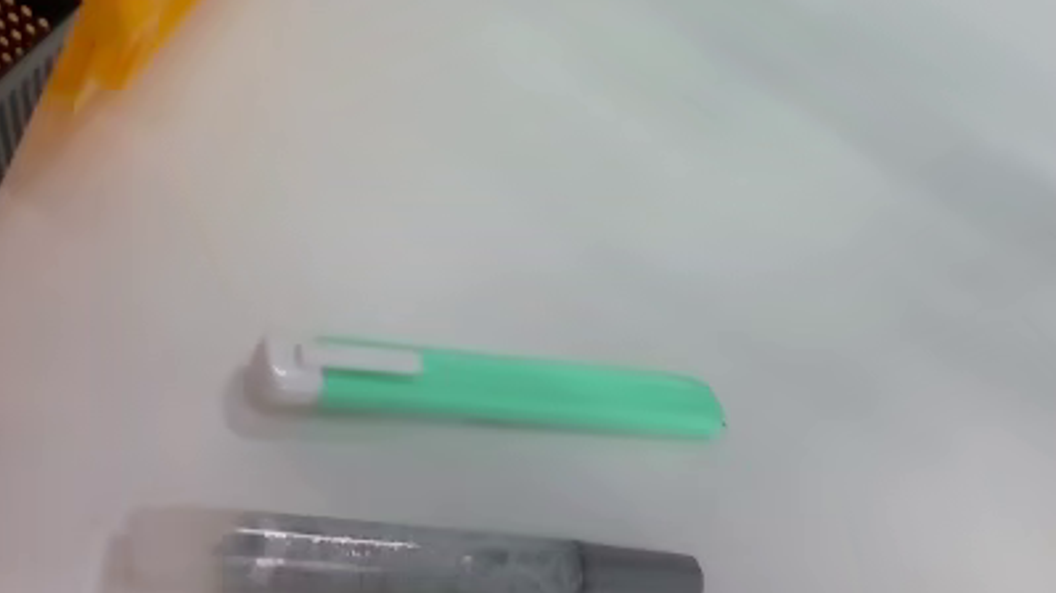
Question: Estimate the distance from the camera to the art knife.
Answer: 0.37 m

